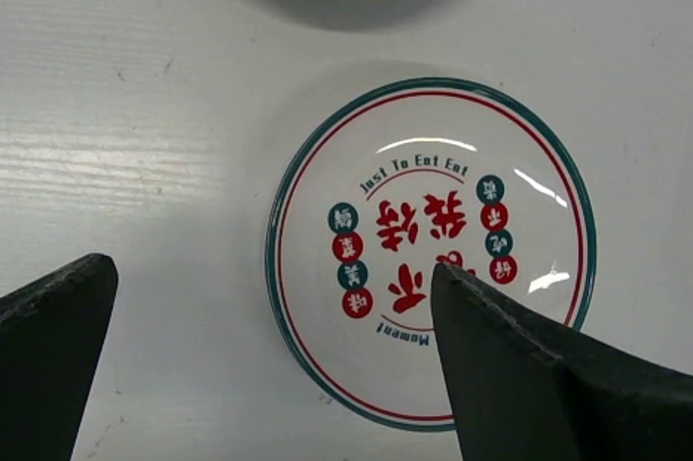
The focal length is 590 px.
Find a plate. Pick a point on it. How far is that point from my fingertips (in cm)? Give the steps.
Where the fingertips would meet: at (269, 273), depth ≈ 14.9 cm
Plate: at (433, 171), depth ≈ 34.9 cm
Forward = object depth - fingertip depth = 34.9 - 14.9 = 20.0 cm
Right of the fingertips ≈ 9.0 cm
Down from the fingertips ≈ -3.8 cm
Total distance = √(forward² + right² + down²) = √(20.0² + 9.0² + (-3.8)²) = 22.3 cm
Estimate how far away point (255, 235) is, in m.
0.33
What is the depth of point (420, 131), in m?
0.34
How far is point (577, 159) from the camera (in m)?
0.38
